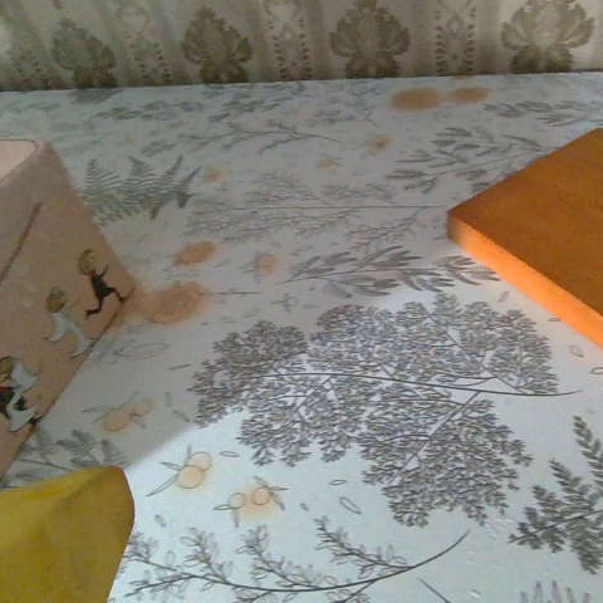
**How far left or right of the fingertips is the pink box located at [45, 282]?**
0.140 m left

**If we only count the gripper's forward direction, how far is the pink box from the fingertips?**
approx. 0.125 m

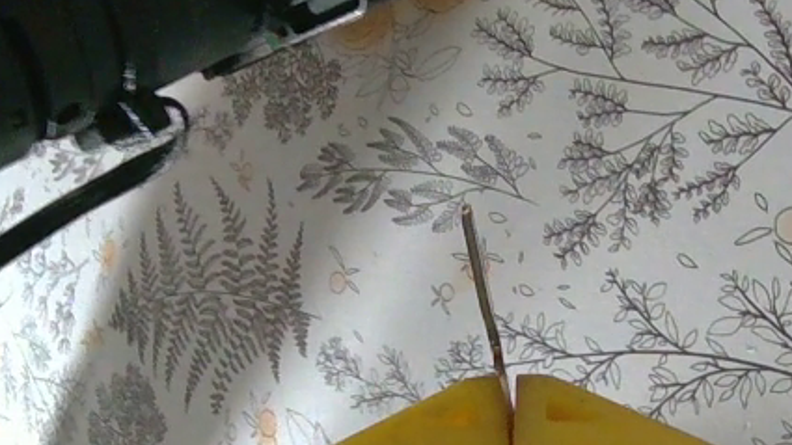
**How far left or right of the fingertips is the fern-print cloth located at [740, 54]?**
0.059 m right

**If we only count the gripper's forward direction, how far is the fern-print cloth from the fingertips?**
approx. 0.102 m

